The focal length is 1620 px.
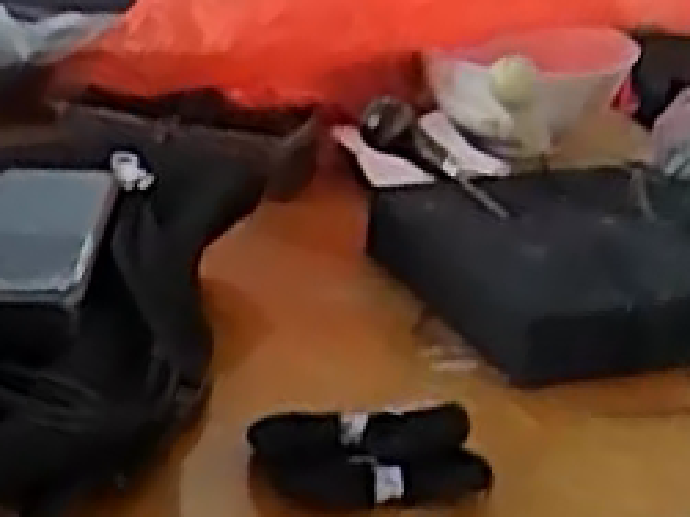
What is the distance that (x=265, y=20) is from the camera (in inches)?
31.52

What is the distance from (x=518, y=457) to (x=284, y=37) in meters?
0.315

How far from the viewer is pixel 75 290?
0.563 metres

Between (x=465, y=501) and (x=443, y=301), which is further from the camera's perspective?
(x=443, y=301)

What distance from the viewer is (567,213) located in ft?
2.396

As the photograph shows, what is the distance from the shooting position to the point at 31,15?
85.4cm

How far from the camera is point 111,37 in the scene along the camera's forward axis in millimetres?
835

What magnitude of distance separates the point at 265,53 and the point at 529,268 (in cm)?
21.6

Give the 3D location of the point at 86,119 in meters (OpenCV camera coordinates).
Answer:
(-0.131, -0.070, 0.813)

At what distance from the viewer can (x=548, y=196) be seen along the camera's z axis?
28.70 inches

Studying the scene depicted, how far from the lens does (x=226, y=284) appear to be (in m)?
0.704

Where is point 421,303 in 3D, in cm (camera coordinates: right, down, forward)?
(3.2, 1.9, 67.8)

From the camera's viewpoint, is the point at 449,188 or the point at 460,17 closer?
the point at 449,188

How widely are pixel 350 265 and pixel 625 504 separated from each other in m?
0.197

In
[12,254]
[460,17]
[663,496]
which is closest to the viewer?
[663,496]

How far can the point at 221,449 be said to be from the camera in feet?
1.945

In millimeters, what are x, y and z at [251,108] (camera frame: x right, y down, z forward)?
(-49, -79, 852)

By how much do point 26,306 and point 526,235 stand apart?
0.235m

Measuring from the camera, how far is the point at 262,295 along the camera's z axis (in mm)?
696

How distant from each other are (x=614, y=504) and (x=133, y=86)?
40.6 cm

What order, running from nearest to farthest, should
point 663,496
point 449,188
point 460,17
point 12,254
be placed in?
point 663,496
point 12,254
point 449,188
point 460,17

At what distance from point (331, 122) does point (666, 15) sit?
17.9 cm

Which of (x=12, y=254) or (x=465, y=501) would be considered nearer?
(x=465, y=501)
